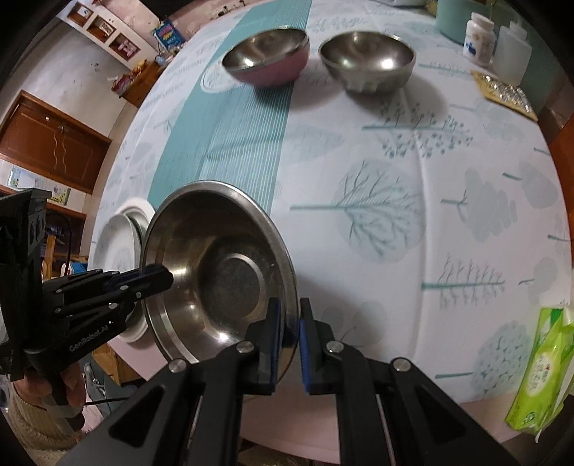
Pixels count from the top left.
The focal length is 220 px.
> Find the distance between the point at (249, 317) and the white patterned plate @ (118, 244).
[A] 1196 mm
[B] 2475 mm
[C] 280 mm
[D] 578 mm
C
> Please compute the straight-line distance between the point at (108, 258) and the point at (385, 219).
[A] 417 mm
[B] 261 mm
[C] 665 mm
A
> The point at (385, 219) vs the white patterned plate @ (118, 244): is the first one nearer the camera?
[A] No
[B] Yes
B
> How far off is the point at (249, 317) from whoever took this picture?
[A] 345 mm
[B] 78 mm
[C] 164 mm
C
> Tell me which of the point at (461, 143) and the point at (108, 258) is more distant from the lens.
[A] the point at (108, 258)
[B] the point at (461, 143)
A
> Is the gap between the camera and the point at (200, 298) smaller than 100 mm?
[A] Yes
[B] No
B
> Give me the range from the camera to the point at (278, 432).
[A] 304 mm
[B] 168 mm
B
